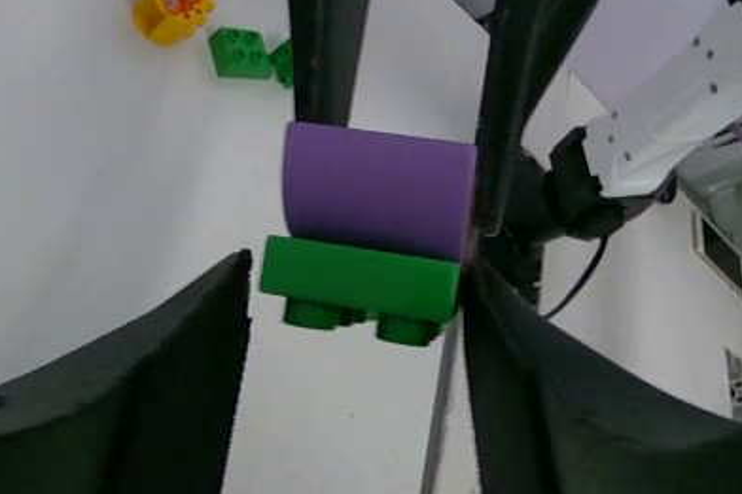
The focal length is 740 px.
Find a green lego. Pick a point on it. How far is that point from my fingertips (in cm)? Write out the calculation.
Where the fingertips would meet: at (352, 268), depth ≈ 14.9 cm
Green lego: at (239, 52), depth ≈ 53.9 cm
Ahead = object depth − fingertip depth = 53.9 − 14.9 = 39.0 cm
Right of the fingertips ≈ -9.8 cm
Down from the fingertips ≈ -11.1 cm
Straight-line distance = √(ahead² + right² + down²) = √(39.0² + (-9.8)² + (-11.1)²) = 41.7 cm
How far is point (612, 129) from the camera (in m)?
0.58
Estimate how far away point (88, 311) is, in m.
0.41
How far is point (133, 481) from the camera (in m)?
0.08
